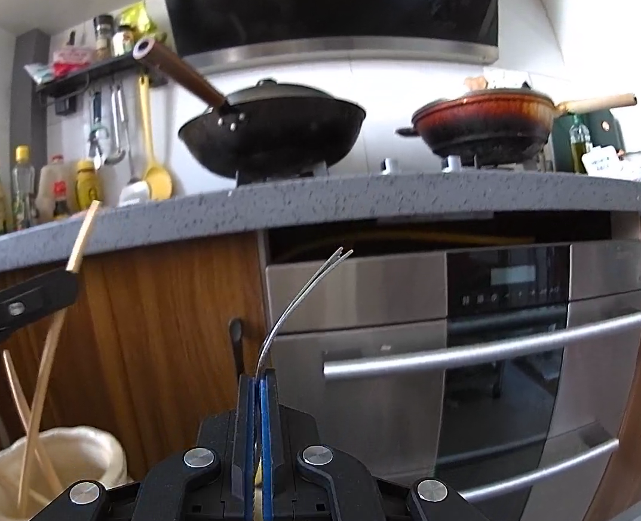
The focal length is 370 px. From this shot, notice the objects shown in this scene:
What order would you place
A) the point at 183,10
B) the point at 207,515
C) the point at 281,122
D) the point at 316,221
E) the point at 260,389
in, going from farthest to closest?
the point at 183,10, the point at 281,122, the point at 316,221, the point at 260,389, the point at 207,515

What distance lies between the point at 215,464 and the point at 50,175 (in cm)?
101.5

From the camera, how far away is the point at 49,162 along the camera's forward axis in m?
0.871

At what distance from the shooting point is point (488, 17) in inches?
31.26

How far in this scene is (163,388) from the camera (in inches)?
15.42

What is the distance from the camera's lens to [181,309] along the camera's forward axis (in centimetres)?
38.4

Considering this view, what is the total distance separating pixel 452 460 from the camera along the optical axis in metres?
0.431

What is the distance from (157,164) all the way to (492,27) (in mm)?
1023

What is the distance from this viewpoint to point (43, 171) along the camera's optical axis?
762mm

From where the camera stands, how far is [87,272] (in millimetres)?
372

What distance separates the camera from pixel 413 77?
36.35 inches

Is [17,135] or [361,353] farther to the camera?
[17,135]

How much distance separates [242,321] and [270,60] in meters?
0.778

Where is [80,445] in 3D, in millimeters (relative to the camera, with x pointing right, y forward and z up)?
(-124, 146, -97)

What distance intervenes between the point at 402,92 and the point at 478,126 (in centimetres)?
39.9

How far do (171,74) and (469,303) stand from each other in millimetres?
442

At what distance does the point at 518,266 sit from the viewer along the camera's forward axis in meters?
0.403

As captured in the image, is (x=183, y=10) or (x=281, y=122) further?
(x=183, y=10)

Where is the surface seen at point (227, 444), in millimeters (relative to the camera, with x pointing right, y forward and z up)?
(-23, 83, -47)

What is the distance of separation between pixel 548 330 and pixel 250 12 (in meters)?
0.920

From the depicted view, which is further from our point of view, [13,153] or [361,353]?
[13,153]

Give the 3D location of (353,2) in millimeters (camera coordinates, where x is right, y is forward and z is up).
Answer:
(114, 779, 665)

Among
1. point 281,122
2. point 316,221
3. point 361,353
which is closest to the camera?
point 316,221
